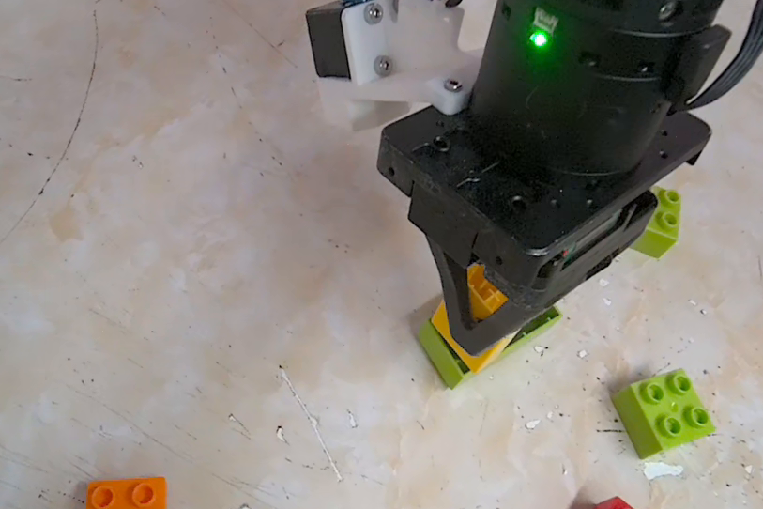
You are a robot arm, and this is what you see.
(1) Toward the tall lime-green brick at pixel x=664, y=419: must the orange brick at pixel x=127, y=505 shift left or right in the frame?
Solution: right
(2) Picture-wise, does getting the tall lime-green brick at pixel x=664, y=419 to the orange brick at pixel x=127, y=505 require moving it down or up?
Solution: down
(3) The tall lime-green brick at pixel x=664, y=419 narrower than 5cm?
Solution: yes
